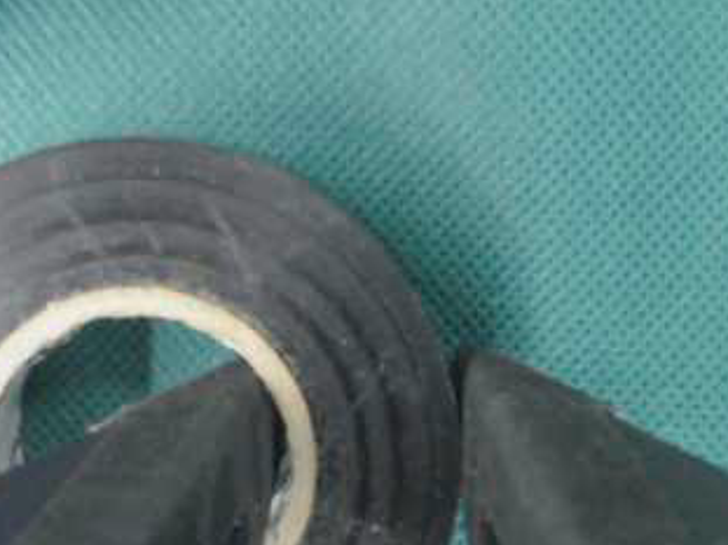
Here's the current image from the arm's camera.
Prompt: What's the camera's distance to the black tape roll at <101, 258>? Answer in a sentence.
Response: Its depth is about 16.2 centimeters.

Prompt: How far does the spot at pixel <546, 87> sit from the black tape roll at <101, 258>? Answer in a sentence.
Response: The distance is about 5.1 centimeters.

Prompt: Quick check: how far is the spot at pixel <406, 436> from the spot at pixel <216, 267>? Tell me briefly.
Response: roughly 2.7 centimeters

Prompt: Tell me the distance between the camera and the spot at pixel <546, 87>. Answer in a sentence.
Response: Its depth is about 16.7 centimeters.

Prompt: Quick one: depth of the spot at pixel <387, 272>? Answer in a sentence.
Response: It's about 16.3 centimeters away.

